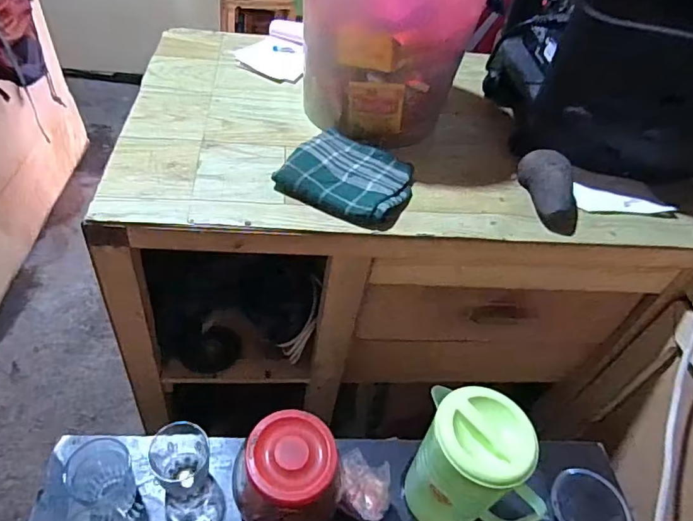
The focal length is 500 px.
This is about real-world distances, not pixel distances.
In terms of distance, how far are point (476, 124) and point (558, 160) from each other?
0.167m

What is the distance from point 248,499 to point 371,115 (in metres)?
0.517

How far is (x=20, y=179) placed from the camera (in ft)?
5.677

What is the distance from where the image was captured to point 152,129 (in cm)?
66.6

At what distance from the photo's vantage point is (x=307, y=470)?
55.7cm

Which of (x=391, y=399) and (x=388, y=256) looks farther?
(x=391, y=399)

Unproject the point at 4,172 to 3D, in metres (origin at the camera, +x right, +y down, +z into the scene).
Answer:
(-1.154, -0.299, 1.623)

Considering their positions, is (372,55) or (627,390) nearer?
(372,55)

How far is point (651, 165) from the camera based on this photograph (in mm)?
689

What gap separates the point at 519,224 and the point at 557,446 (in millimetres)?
380

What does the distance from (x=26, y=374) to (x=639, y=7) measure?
171.3 centimetres

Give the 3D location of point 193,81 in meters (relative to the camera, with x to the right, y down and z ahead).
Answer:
(-0.244, -0.286, 0.780)

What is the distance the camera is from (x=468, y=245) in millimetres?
620

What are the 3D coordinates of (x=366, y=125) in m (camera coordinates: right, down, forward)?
(0.026, -0.188, 0.693)

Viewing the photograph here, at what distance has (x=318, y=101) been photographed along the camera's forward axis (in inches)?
27.88

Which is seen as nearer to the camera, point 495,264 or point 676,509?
point 495,264

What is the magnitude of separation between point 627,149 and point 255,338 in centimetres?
61.7

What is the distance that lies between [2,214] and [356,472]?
1.584m

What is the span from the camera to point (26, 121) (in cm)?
174.9

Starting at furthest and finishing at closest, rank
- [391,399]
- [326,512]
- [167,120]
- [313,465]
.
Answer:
[391,399] → [167,120] → [326,512] → [313,465]

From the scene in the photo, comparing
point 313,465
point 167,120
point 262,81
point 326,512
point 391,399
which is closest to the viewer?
point 313,465

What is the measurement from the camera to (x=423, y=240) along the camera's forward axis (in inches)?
24.16

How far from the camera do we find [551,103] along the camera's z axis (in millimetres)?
684
